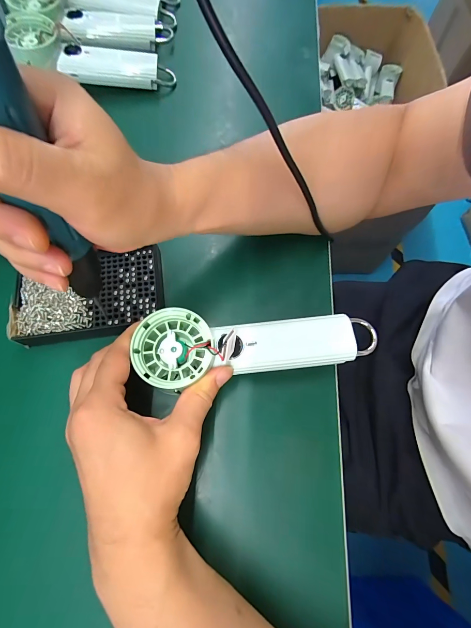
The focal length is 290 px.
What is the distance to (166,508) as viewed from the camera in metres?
0.166

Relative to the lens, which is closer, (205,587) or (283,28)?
(205,587)

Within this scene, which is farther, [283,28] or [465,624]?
[465,624]

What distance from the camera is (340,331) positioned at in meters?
0.244

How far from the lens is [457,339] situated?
0.326 meters

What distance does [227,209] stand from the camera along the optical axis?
220 mm

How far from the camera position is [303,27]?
447mm

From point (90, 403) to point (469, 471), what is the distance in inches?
11.40

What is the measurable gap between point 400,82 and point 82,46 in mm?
1145

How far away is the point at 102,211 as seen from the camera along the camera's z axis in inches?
5.50

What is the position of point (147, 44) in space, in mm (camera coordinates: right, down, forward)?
(-121, -357, 417)

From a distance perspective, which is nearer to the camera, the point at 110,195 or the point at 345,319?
the point at 110,195

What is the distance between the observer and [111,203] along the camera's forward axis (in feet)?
0.463

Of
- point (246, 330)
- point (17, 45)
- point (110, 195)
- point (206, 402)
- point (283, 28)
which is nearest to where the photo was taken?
point (110, 195)

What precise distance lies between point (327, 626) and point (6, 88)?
0.359 m

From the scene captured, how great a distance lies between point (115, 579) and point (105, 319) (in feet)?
0.637

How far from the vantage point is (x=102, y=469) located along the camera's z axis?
0.522 feet

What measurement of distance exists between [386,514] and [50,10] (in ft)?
2.482

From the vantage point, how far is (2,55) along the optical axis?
10.5cm

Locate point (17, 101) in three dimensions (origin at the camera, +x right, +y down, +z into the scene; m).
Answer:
(-0.084, -0.081, 0.115)

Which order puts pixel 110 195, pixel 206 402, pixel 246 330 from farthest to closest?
pixel 246 330 > pixel 206 402 > pixel 110 195

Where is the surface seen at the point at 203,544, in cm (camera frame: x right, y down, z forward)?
(-2.5, 18.1, 21.5)

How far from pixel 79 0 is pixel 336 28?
0.988 metres
